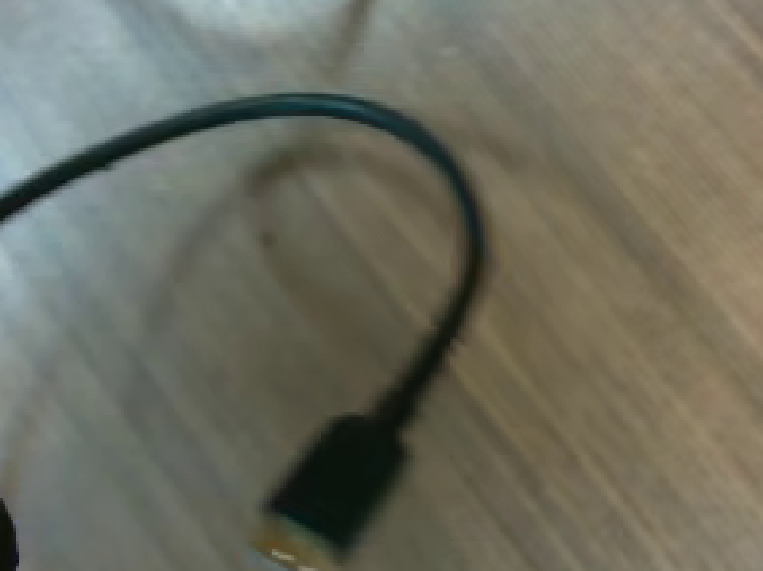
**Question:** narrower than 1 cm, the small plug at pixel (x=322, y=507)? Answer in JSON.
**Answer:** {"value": false}

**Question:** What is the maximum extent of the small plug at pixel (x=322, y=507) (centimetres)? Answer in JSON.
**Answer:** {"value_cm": 4.4}

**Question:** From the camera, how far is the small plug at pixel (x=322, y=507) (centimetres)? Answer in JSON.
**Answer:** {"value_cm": 22.2}

